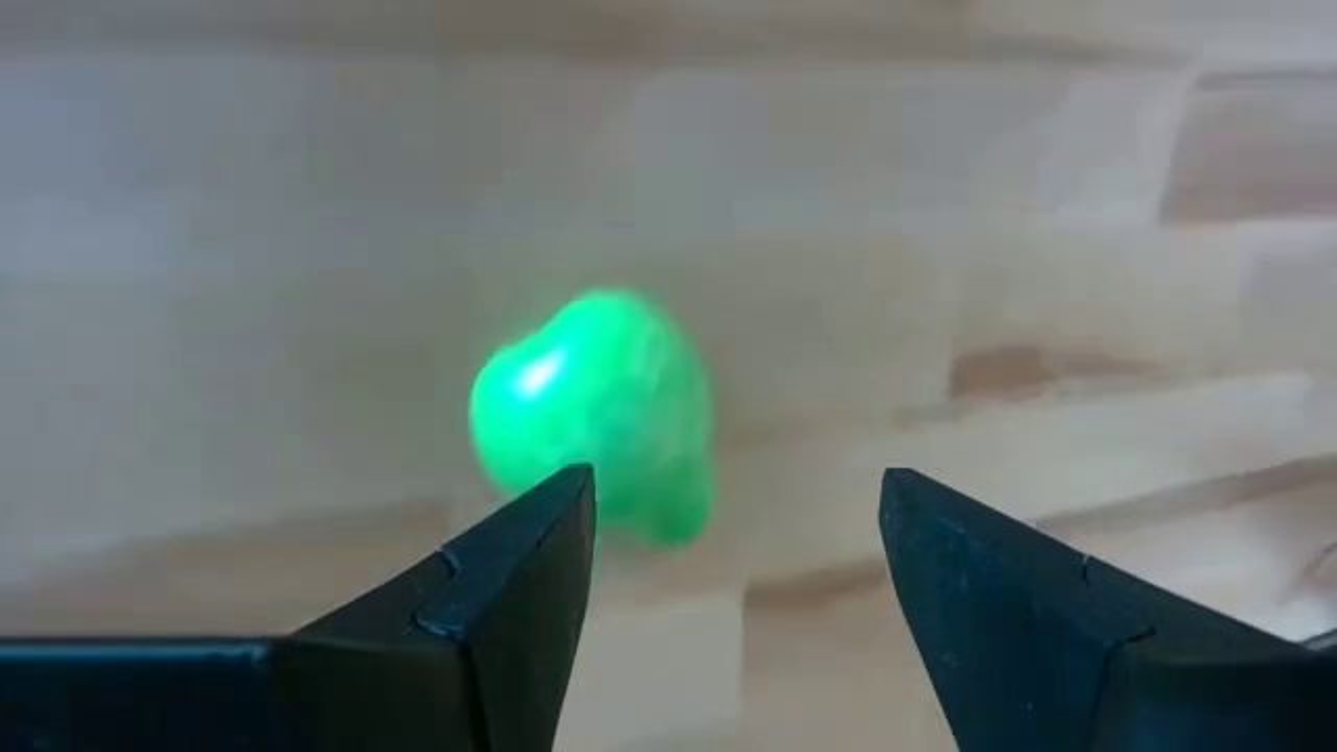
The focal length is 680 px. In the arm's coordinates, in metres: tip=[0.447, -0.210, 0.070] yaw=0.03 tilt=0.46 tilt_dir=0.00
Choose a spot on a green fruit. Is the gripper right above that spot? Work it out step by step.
Green fruit: at (592, 393)
Going straight down, the gripper lands at: (662, 435)
Gap right in the picture ≈ -0.013 m
Gap up in the picture ≈ 0.010 m
Picture right, in the arm's axes = (cos(yaw), sin(yaw)) = (cos(0.03), sin(0.03)) = (1.000, 0.030)
Picture up, in the arm's axes = (-sin(yaw), cos(yaw)) = (-0.030, 1.000)
Move = gap right × picture right + gap up × picture up = -0.013 × (1.000, 0.030) + 0.010 × (-0.030, 1.000) = (-0.013, 0.010) m
Target = tip + move = (0.447, -0.210) + (-0.013, 0.010) = (0.434, -0.200) m
Distance to move = √((-0.013)² + 0.010²) = 0.016 m
Lined up (within 0.02 m)? 0.016 < 0.02, so yes
